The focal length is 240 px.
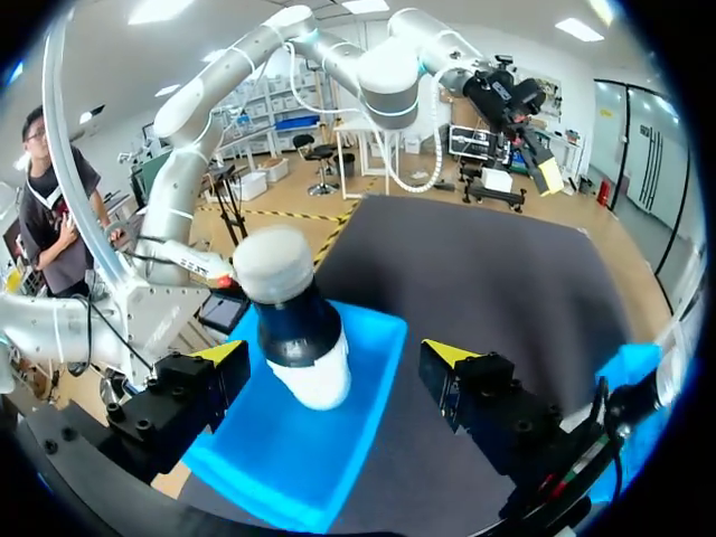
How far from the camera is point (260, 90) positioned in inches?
138.77

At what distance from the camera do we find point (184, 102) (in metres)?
0.321

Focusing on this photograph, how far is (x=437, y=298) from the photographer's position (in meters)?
0.333

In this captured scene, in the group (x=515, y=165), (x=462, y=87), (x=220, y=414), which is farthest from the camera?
(x=515, y=165)

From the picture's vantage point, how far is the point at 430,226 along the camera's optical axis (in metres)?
0.475

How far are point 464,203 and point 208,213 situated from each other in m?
2.893

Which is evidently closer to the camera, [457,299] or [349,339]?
[349,339]

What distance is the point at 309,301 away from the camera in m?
0.124

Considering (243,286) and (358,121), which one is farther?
(358,121)

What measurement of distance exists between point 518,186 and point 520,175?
616 millimetres

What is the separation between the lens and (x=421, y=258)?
0.402 m

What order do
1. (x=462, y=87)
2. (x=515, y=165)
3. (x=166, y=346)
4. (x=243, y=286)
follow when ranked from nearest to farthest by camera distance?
(x=243, y=286)
(x=462, y=87)
(x=166, y=346)
(x=515, y=165)

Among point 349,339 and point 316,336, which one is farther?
point 349,339

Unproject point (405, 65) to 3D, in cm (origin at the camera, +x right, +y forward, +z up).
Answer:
(9.3, 25.9, 30.0)

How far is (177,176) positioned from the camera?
388mm

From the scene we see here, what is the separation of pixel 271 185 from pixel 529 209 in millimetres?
3163

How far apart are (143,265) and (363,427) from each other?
476 millimetres

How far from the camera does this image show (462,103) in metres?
2.725

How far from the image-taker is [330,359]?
0.149 metres

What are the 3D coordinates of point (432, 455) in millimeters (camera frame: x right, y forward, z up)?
(91, 170, -201)

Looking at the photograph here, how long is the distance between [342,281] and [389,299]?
82 mm

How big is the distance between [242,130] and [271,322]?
134.04 inches

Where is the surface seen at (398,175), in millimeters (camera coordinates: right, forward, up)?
(669, 2738, 1072)
